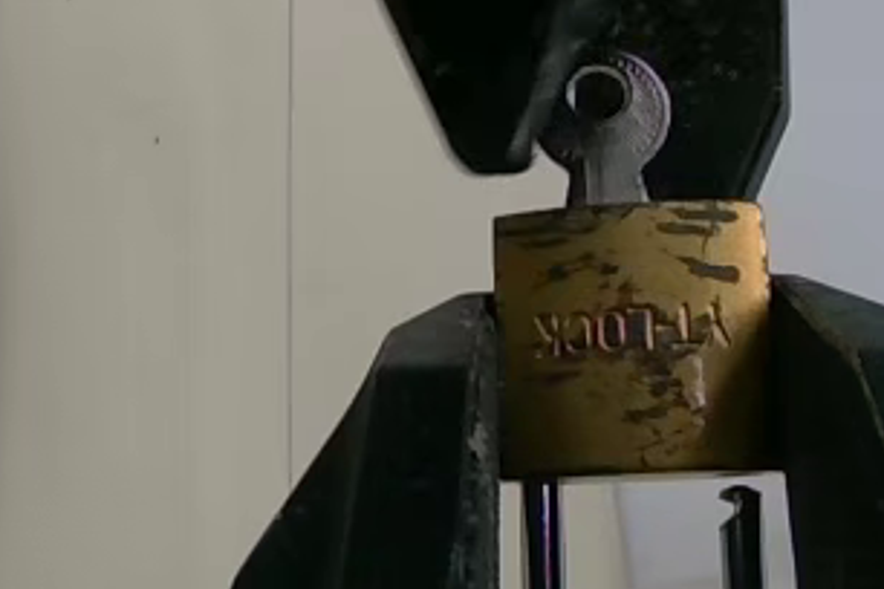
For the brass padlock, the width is 2 cm.
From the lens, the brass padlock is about 9 cm away.
